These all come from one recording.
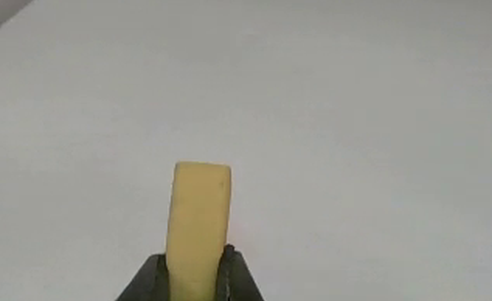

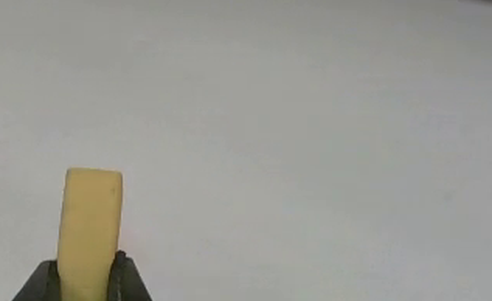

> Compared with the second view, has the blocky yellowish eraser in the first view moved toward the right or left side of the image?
Right.
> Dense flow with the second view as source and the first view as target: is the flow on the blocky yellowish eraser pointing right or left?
Right.
